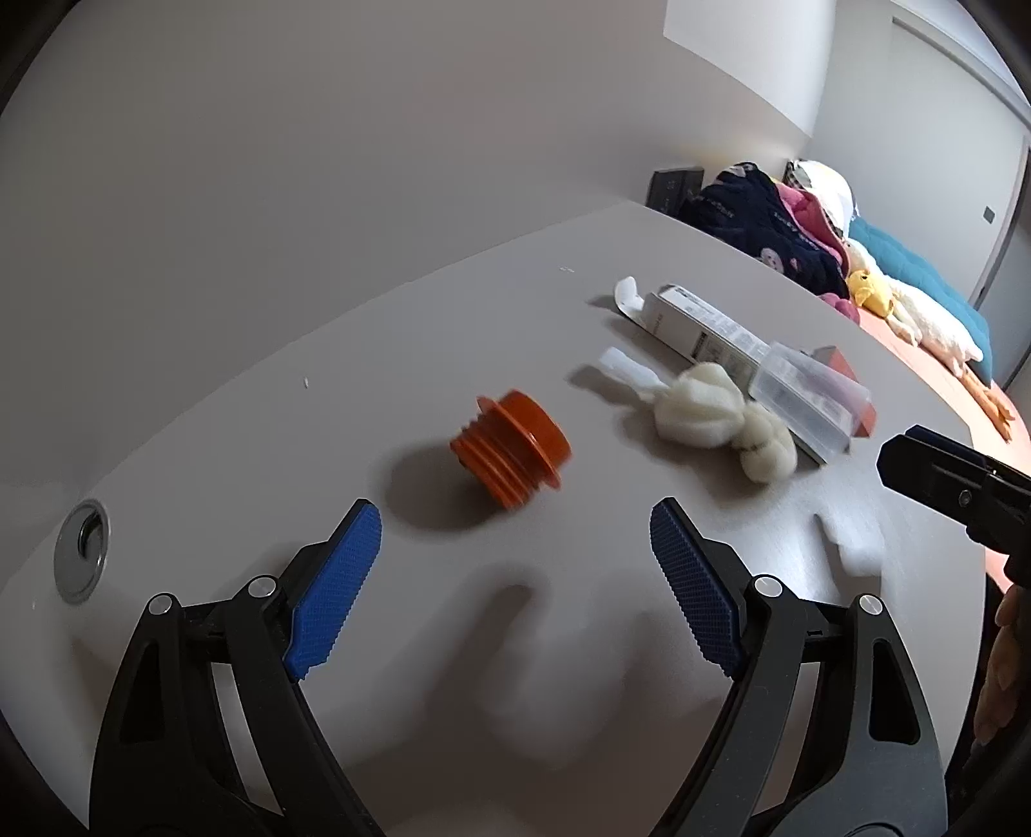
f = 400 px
[INFO] width across the ribbed orange plastic screw cap @ (513, 448): 0.032 metres
[INFO] estimated depth of the ribbed orange plastic screw cap @ (513, 448): 0.130 metres
